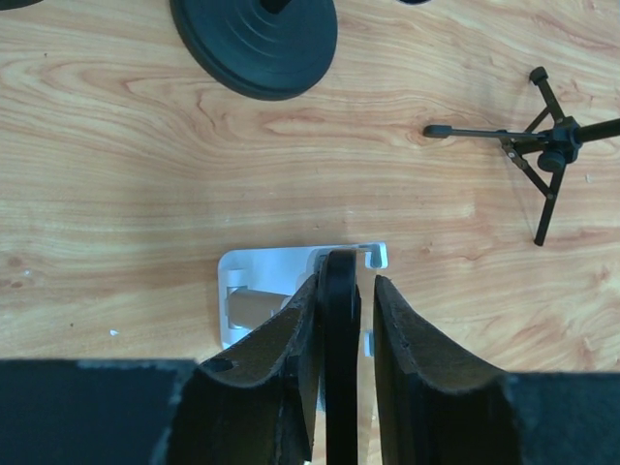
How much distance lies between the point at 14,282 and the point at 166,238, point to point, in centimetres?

around 7.4 centimetres

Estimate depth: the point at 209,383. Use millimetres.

around 39 millimetres

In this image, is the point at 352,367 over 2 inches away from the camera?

yes

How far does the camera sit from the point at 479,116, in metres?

around 0.391 metres

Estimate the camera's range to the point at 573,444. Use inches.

around 1.1 inches

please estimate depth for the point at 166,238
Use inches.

around 10.0 inches

